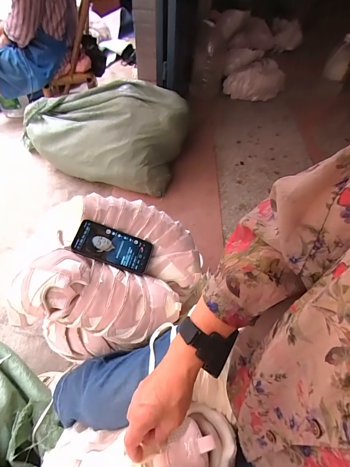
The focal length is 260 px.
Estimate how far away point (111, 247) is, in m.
0.571
